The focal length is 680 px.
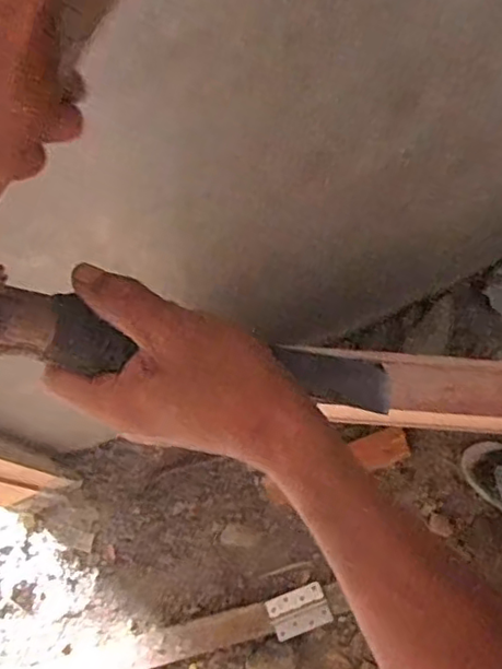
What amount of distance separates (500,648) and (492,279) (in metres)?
1.153

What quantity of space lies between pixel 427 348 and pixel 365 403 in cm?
94.5

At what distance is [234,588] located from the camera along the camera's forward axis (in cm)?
123.3

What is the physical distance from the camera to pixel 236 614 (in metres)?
1.216

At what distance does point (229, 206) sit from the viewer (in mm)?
692

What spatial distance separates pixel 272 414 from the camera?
32.4 centimetres

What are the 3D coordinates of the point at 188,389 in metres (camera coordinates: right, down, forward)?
(-0.030, 0.027, 0.324)

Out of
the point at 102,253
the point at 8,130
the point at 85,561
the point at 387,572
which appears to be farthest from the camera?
the point at 85,561

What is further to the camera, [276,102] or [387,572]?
[276,102]

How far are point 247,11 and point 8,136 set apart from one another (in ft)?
1.045

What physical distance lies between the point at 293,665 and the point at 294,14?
1.066 metres

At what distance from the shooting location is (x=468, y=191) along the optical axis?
1.384 meters

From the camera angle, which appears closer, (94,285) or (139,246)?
(94,285)

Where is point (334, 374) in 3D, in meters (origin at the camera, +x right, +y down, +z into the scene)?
(0.051, 0.025, 0.415)

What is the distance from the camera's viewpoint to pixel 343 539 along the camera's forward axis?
31.6cm

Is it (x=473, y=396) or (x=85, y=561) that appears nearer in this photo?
(x=473, y=396)

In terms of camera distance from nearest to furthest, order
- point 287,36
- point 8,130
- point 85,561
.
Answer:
1. point 8,130
2. point 287,36
3. point 85,561

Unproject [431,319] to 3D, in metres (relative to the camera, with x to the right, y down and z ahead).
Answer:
(0.351, -0.027, 1.327)

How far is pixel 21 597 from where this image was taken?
1.220 m

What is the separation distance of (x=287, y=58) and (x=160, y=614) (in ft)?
3.246

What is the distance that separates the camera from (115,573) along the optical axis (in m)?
1.231

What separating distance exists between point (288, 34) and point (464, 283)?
89.3cm

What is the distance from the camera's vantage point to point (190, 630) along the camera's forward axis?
3.915ft
